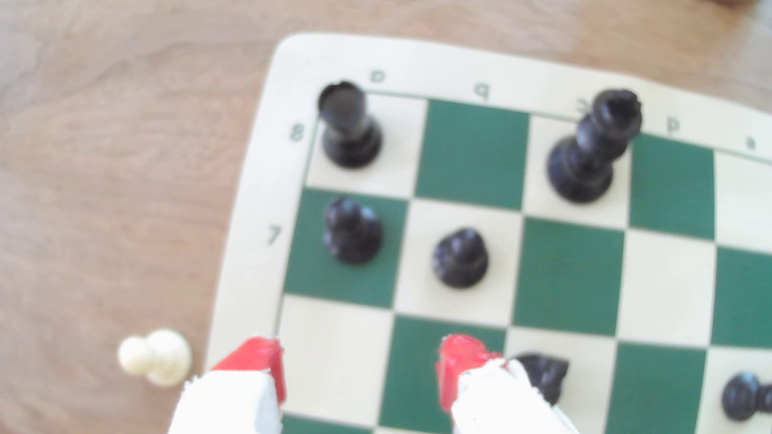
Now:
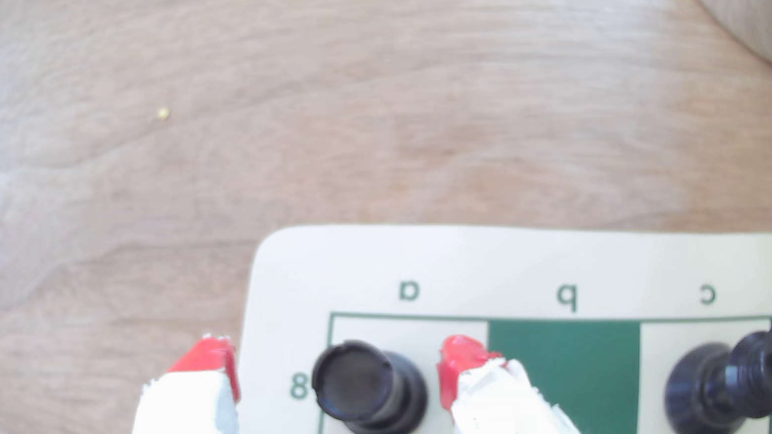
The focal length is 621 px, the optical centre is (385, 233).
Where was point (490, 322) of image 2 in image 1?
[429, 100]
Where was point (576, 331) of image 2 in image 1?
[485, 113]
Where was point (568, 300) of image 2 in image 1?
[482, 93]
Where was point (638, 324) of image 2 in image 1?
[528, 115]
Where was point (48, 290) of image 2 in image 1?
[109, 77]
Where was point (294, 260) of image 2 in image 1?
[303, 54]
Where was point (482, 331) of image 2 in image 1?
[423, 105]
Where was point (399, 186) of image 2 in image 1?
[377, 15]
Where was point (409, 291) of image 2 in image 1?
[378, 77]
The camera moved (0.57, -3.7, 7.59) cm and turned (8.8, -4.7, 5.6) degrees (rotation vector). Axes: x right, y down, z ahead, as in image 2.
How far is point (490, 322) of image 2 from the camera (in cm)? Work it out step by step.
In image 1: (429, 100)
Lens distortion: small
Without the rotation = (429, 100) rotated by (-8.8, 4.7, -5.6) degrees = (471, 190)
Disparity in y = 190 − 322 = -132 px
Pixels from centre = 190 − 233 = -43 px
Depth = (focal length × move down − pixels from centre × move ahead) / disparity = (621 × (-3.7) − (-43) × 7.59) / (-132) = (-2297.7 − (-326.37)) / (-132) = -1971.33 / (-132) = 14.9 cm
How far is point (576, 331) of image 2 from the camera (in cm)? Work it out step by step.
In image 1: (485, 113)
Lens distortion: too large to triangulate
Depth by eye ≈ 13.7 cm
